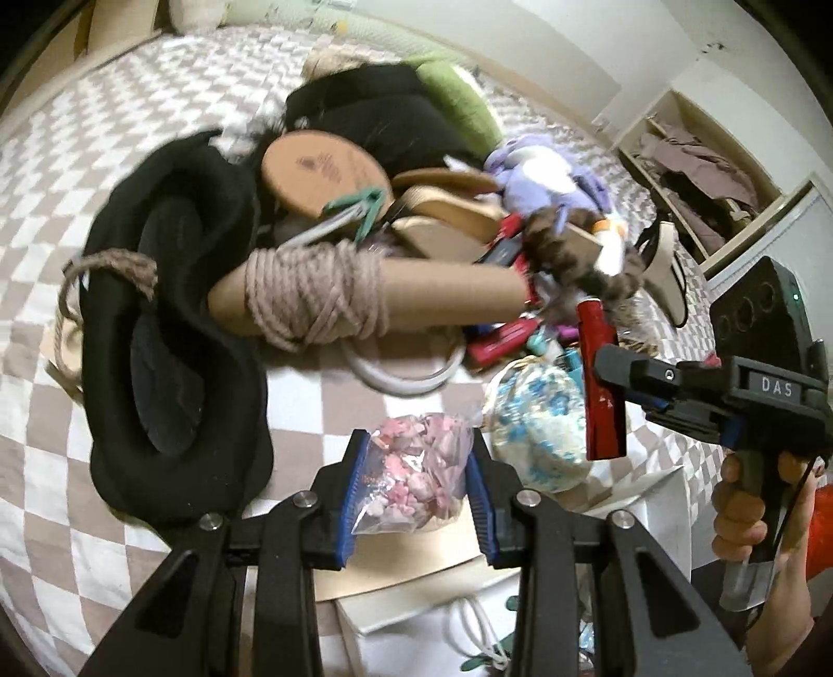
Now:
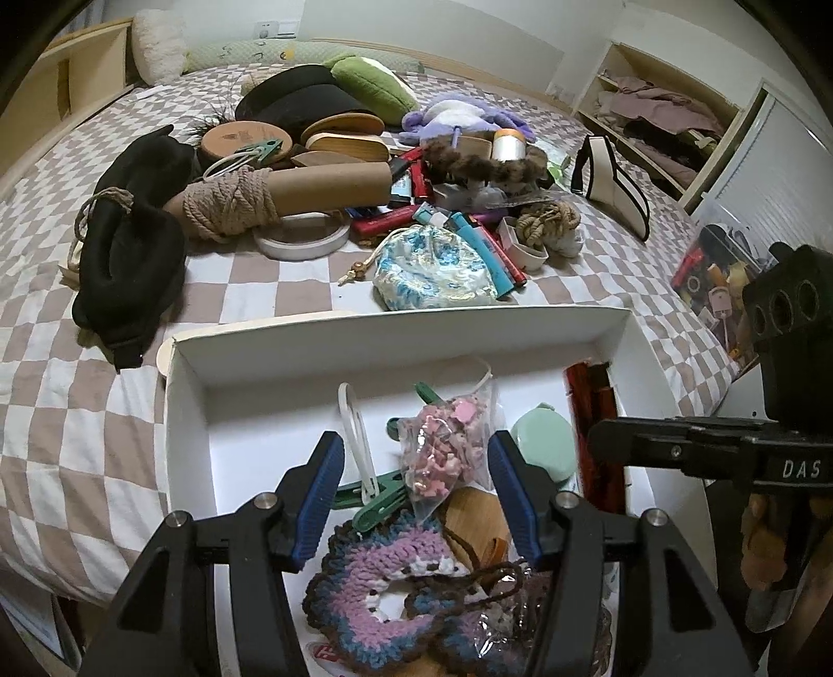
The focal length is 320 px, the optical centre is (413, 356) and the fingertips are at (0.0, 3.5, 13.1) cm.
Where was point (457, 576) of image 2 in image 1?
out of view
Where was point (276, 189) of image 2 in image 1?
[397, 302]
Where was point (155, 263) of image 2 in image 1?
[234, 439]
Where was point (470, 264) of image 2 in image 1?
[578, 418]
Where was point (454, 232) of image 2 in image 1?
[568, 374]
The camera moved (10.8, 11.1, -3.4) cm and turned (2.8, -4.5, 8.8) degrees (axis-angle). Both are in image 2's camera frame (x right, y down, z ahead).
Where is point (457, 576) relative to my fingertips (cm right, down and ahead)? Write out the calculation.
Same point in image 1: out of view, so can't triangulate
Estimated depth ≈ 11.8 cm
Right of the camera ≈ 2.0 cm
Down from the camera ≈ 9.9 cm
Offset = (right, down, depth) - fingertips = (2.0, 9.9, 11.8) - (0.0, 3.5, 13.1) = (2.0, 6.4, -1.3) cm
Between the fingers? no
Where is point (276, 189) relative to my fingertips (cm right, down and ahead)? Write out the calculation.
Same point in image 1: (397, 302)
Lens distortion: too large to triangulate
Estimated depth ≈ 21.2 cm
Right of the camera ≈ -10.9 cm
Down from the camera ≈ -13.3 cm
Offset = (right, down, depth) - fingertips = (-10.9, -13.3, 21.2) - (0.0, 3.5, 13.1) = (-10.9, -16.8, 8.1) cm
Between the fingers? no
